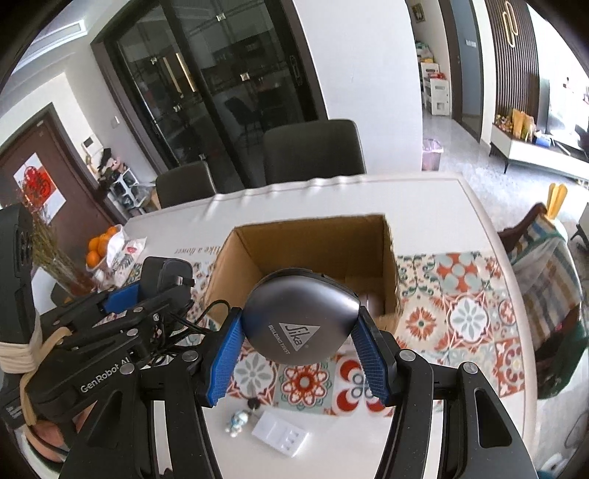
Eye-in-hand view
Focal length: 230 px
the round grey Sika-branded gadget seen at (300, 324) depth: 0.103 meters
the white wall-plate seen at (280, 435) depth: 0.251 meters
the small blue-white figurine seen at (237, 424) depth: 0.268 meters
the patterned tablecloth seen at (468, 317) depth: 0.293 meters
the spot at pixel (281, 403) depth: 0.298 meters
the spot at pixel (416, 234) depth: 0.431 meters
